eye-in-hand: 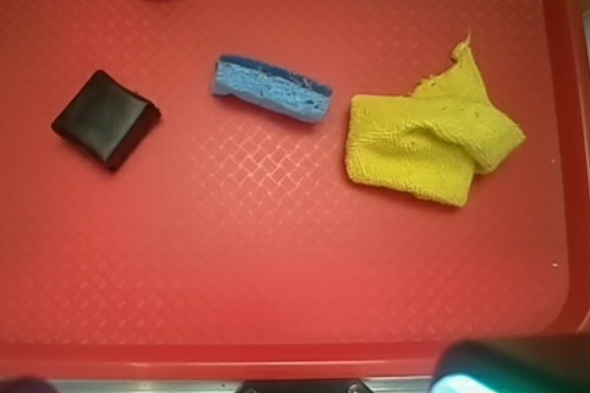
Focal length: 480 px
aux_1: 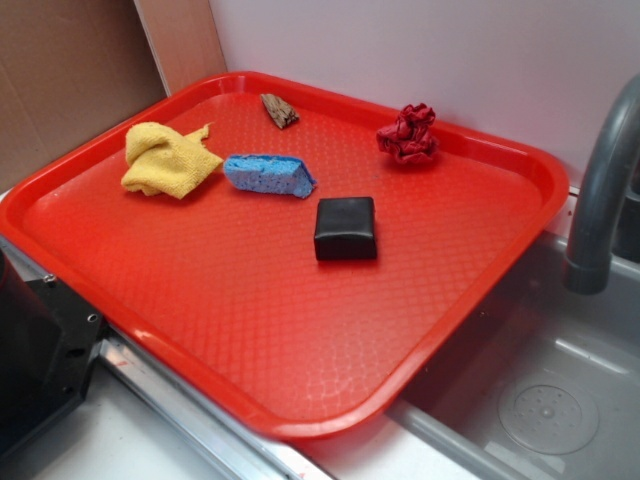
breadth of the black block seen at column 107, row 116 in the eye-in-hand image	4.6cm
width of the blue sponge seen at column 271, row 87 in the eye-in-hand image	2.6cm
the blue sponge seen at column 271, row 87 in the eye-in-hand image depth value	28.2cm
